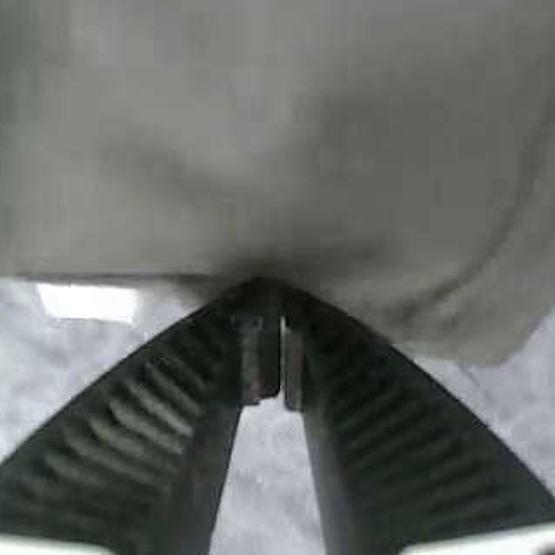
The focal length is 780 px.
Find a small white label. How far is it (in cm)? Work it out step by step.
Pixel: (87, 303)
Edges: (39, 300), (140, 305)
Size in pixels = √((140 − 39)² + (305 − 300)²) = 101 px
Physical size ≈ 2.1 cm
Distance from the camera = focal length × physical size ÷ size in pixels = 780 × 2.1 ÷ 101 = 16.2 cm
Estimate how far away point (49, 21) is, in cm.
12.2
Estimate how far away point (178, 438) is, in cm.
9.4
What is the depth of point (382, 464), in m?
0.091
